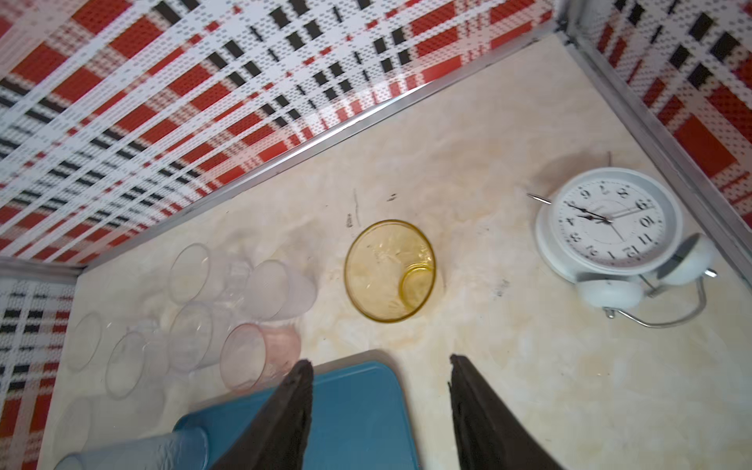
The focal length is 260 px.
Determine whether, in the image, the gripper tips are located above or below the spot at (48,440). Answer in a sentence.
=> The gripper tips appear above the spot at (48,440) in the image.
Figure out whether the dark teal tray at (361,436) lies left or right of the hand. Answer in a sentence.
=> The dark teal tray at (361,436) lies to the gripper's left.
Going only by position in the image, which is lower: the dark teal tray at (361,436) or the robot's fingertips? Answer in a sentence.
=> The dark teal tray at (361,436) is lower in the image.
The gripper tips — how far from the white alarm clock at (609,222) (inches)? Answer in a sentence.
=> The separation between the fingertips and the white alarm clock at (609,222) measures 11.2 in.
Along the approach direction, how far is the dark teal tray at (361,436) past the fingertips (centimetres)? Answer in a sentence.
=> The forward offset of the dark teal tray at (361,436) from the gripper's fingertips along the gripper's axis is 12.0 cm.
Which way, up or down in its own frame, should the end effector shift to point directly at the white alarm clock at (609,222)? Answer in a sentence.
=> To aim directly at the white alarm clock at (609,222), the end effector must shift, in its own frame, down.
